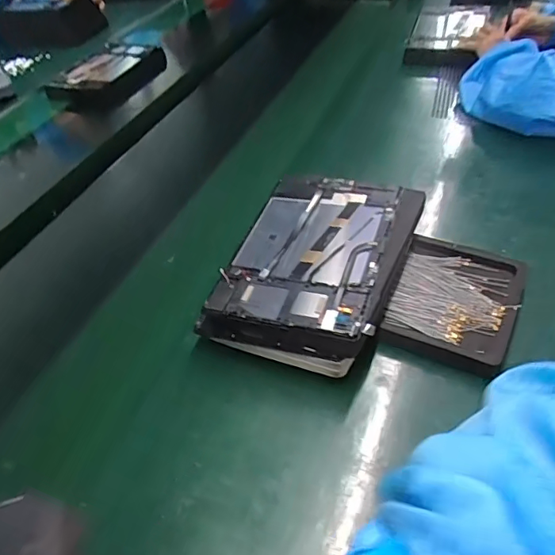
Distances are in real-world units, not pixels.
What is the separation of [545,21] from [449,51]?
161 mm

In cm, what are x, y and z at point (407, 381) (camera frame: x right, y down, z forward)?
(12.2, 9.9, 46.2)

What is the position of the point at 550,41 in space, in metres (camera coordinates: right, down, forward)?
(0.467, -0.403, 0.882)

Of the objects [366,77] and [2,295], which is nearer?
[2,295]

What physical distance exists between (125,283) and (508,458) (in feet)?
1.42

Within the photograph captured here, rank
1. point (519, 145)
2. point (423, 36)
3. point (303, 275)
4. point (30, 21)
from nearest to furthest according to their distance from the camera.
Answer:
1. point (303, 275)
2. point (519, 145)
3. point (423, 36)
4. point (30, 21)

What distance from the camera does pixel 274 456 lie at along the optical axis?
0.42 m

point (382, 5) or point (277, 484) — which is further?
point (382, 5)

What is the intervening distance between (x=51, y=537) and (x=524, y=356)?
42.4 cm

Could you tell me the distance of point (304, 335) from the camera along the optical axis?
1.432 ft

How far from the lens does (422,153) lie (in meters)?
1.00

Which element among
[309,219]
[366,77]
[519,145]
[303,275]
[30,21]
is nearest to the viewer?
[303,275]

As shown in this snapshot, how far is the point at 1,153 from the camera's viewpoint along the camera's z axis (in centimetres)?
110.3

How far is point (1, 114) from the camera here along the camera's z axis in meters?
1.05

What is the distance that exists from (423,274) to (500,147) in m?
0.33

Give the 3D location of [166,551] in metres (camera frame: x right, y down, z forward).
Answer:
(-0.085, 0.208, 0.357)

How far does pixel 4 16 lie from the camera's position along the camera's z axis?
1.29m

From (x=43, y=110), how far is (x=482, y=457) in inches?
47.29

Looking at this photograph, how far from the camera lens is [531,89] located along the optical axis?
696 mm

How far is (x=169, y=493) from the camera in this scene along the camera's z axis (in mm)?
394

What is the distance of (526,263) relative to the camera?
1.813 feet

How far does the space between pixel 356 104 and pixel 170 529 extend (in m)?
1.08

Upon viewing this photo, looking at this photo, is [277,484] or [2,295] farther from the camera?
[2,295]
